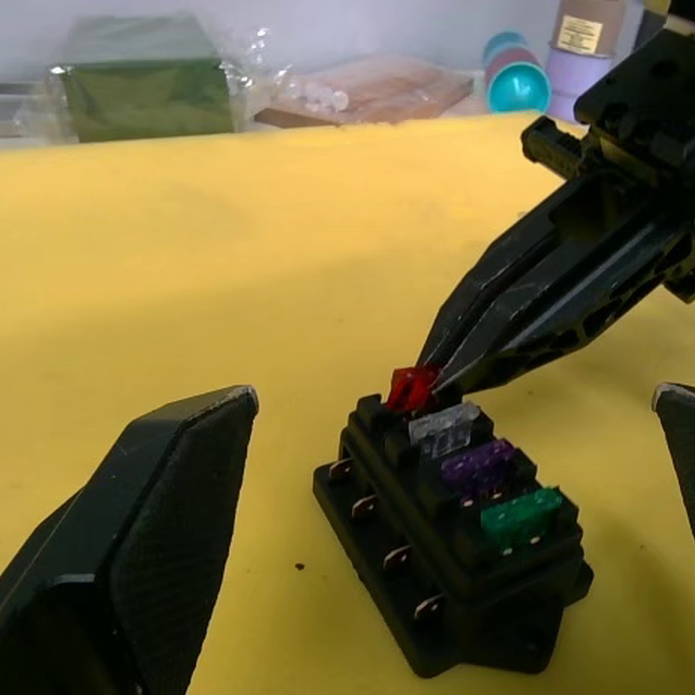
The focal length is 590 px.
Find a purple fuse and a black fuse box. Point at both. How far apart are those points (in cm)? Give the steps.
Purple fuse: at (474, 472), depth ≈ 13.9 cm
Black fuse box: at (460, 598), depth ≈ 12.8 cm
Difference across the image ≈ 2.6 cm
Depth difference = 13.9 - 12.8 = 1.1 cm
Straight-line distance = √(difference across the image² + depth difference²) = √(2.6² + 1.1²) = 2.8 cm
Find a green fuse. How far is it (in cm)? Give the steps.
Pixel: (517, 523)
Edges: (517, 497), (533, 542)
Span in pixels = √((533 - 517)² + (542 - 497)²) = 48 px
Actual span ≈ 1.1 cm
Distance from the camera = focal length × actual span / span in pixels = 590 × 1.1 / 48 = 13.5 cm
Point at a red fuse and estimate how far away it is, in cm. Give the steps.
Pixel: (411, 385)
Edges: (407, 411), (416, 367)
Span in pixels = √((416 - 407)² + (411 - 367)²) = 45 px
Actual span ≈ 1.2 cm
Distance from the camera = focal length × actual span / span in pixels = 590 × 1.2 / 45 = 15.7 cm
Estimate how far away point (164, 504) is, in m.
0.07
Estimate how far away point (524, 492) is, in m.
0.14
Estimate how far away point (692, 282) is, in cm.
16.6
